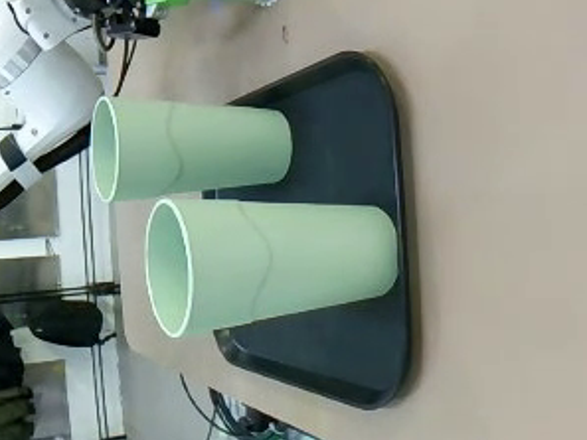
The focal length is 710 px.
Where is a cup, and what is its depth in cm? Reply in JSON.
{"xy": [226, 261], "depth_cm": 41.5}
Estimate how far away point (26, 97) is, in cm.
75.1
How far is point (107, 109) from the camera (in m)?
0.560
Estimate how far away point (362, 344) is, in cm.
53.4
